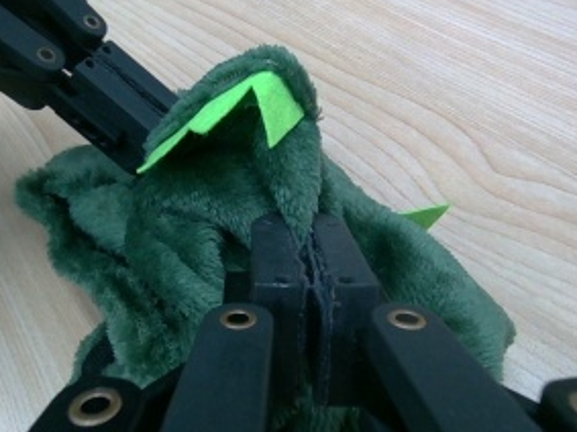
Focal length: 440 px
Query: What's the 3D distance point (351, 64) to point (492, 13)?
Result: 8.0 cm.
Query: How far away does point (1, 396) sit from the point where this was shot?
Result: 16.7 cm.
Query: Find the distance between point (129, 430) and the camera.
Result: 4.9 cm.
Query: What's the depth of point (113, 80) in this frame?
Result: 13.9 cm.
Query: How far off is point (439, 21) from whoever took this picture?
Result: 24.9 cm.
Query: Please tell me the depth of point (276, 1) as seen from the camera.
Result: 28.9 cm.
